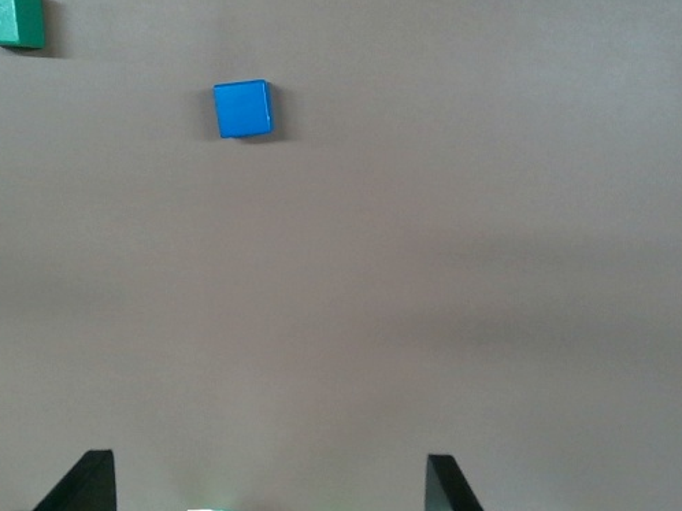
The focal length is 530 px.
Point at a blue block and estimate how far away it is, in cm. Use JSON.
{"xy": [243, 100], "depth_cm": 50.4}
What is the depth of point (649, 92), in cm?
54.7
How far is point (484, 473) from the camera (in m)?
0.695
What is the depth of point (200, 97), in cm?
54.9
